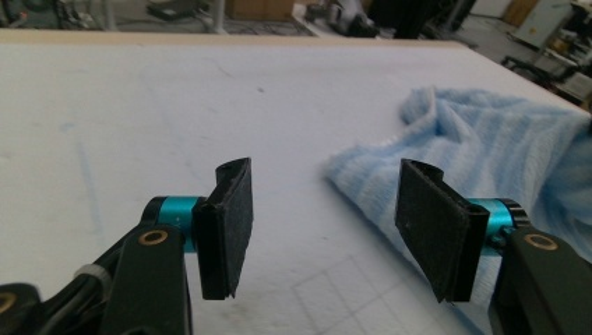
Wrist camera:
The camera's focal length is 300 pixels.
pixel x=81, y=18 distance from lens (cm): 154.6
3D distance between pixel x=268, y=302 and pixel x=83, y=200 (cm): 10.5
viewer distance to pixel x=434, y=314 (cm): 15.2
